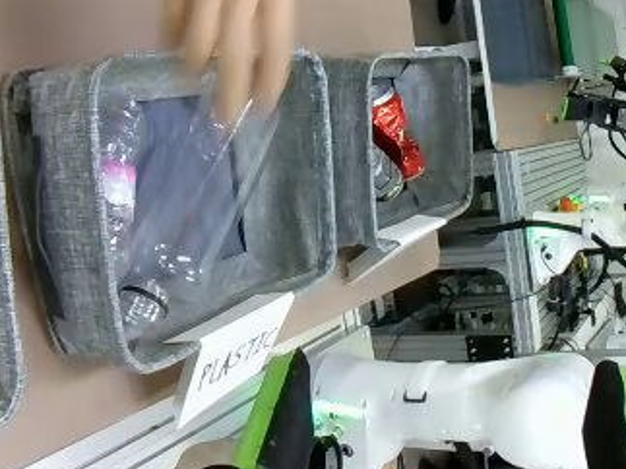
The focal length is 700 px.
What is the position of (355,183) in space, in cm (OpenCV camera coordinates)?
(4.5, -5.5, 75.5)

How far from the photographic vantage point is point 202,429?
838 millimetres

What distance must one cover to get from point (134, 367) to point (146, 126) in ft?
0.753

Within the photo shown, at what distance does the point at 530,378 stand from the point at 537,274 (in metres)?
1.002

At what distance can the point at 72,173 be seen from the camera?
0.448 m

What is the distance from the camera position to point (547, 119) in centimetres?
202.6

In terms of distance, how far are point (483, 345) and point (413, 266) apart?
3.612ft

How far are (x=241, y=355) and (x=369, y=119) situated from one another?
0.284 meters

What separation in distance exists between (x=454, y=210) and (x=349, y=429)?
0.336m

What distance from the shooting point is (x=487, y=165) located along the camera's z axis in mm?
1837

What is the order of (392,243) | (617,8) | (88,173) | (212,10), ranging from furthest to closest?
(617,8)
(392,243)
(88,173)
(212,10)

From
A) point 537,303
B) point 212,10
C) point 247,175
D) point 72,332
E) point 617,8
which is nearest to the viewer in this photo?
point 212,10

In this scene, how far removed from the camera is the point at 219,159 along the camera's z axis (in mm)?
684

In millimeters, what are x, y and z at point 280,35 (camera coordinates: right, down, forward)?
(-22, -120, 416)

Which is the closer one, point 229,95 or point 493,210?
point 229,95

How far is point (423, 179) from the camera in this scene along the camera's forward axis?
100.9 cm

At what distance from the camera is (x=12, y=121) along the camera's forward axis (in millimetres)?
490

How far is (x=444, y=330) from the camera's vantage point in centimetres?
210.0

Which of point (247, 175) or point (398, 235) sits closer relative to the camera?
point (247, 175)

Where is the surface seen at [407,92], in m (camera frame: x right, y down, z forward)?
(0.132, -0.201, 0.973)

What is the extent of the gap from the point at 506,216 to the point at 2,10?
1.559 metres

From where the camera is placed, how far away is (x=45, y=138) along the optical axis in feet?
1.506

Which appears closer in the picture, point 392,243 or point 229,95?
point 229,95
